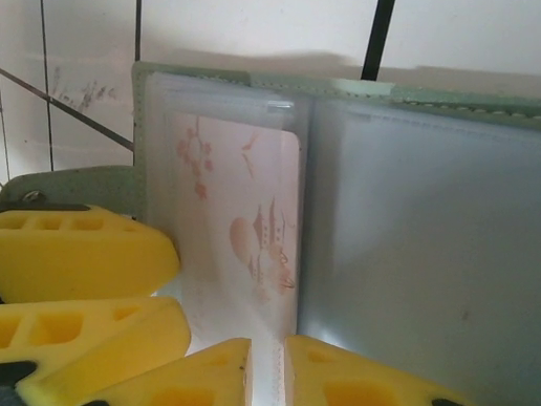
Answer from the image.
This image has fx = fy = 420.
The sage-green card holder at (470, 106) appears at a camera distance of 7.6 cm.
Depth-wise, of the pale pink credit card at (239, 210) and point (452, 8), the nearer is point (452, 8).
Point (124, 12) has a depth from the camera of 15.4 cm.
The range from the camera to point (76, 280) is 12.9 cm.
